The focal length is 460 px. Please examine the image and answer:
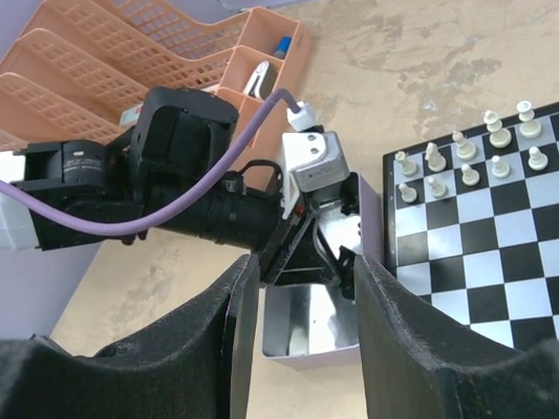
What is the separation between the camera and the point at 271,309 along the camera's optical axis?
0.47 m

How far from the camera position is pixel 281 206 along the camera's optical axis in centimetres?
39.7

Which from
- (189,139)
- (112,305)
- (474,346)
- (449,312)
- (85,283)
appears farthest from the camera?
(85,283)

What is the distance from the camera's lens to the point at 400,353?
72mm

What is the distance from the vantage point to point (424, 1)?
625mm

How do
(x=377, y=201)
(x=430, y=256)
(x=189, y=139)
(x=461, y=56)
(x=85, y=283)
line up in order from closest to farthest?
(x=189, y=139), (x=430, y=256), (x=377, y=201), (x=461, y=56), (x=85, y=283)

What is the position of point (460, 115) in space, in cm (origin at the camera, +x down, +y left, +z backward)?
(-10.4, -20.2, -49.3)

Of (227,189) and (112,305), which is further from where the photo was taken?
(112,305)

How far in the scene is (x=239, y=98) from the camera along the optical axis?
657 millimetres

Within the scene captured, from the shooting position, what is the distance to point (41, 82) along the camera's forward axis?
2.317 ft

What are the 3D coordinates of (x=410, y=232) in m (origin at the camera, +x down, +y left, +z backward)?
(0.022, -0.130, -0.444)

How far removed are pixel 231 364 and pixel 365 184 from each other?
1.323 feet

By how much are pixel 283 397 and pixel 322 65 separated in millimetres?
475

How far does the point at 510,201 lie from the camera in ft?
1.30

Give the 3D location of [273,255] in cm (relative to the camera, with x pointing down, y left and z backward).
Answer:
(4.1, 0.5, -40.8)

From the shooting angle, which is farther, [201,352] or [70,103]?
[70,103]

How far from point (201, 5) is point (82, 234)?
746 millimetres

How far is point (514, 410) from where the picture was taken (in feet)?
0.13

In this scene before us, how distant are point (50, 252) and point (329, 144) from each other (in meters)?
0.62

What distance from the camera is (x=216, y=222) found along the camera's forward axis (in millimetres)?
390

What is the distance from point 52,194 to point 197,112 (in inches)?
4.48

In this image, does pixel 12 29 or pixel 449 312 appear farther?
pixel 12 29

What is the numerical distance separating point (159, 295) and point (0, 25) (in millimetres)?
470
